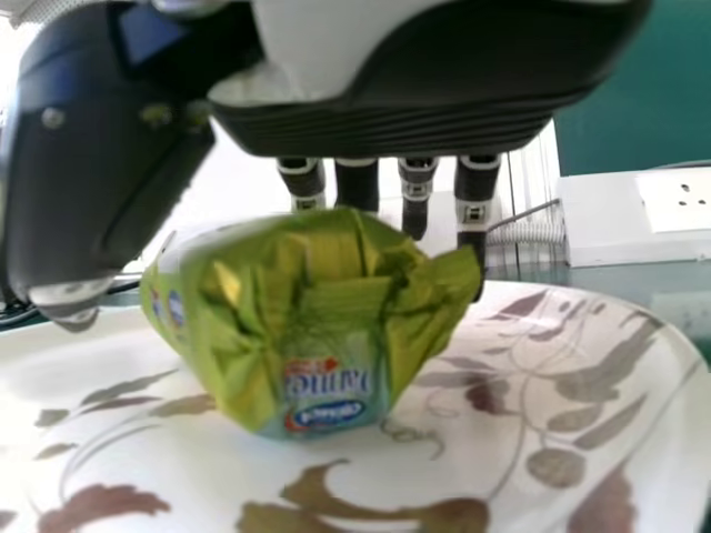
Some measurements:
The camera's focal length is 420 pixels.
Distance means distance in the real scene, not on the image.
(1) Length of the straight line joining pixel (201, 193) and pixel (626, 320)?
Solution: Roughly 650 millimetres
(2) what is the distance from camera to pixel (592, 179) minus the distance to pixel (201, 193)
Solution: Roughly -204 millimetres
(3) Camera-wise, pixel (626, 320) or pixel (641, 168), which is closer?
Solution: Pixel (626, 320)
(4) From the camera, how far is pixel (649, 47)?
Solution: Roughly 403 millimetres
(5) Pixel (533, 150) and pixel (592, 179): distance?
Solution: Roughly 81 millimetres
